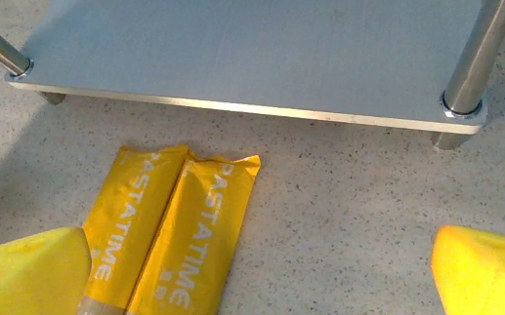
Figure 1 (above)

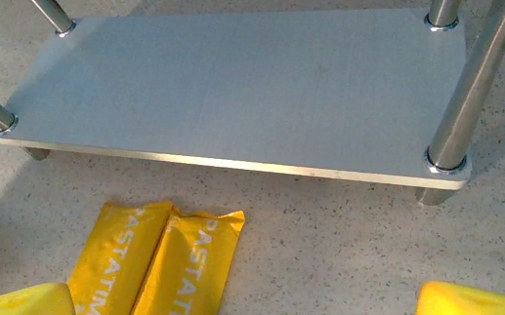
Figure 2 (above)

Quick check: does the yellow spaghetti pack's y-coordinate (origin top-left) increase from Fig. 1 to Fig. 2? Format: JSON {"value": "yes"}
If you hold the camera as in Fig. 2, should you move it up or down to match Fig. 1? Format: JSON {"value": "down"}
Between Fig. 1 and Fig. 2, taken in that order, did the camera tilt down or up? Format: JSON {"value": "up"}
